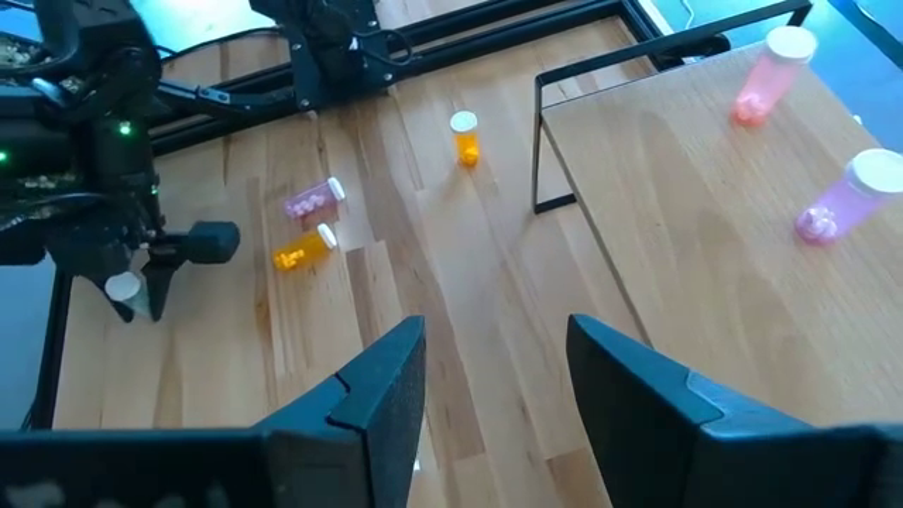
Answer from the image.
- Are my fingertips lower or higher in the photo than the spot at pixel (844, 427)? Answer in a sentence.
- The fingertips are higher in the photo.
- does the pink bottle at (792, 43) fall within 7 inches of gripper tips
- no
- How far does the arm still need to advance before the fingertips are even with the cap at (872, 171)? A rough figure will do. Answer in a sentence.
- The along-axis distance from the fingertips to the cap at (872, 171) works out to 5 inches.
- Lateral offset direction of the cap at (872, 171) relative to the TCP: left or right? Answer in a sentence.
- With respect to the fingers, the cap at (872, 171) is located on the right.
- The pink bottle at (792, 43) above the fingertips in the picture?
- Yes.
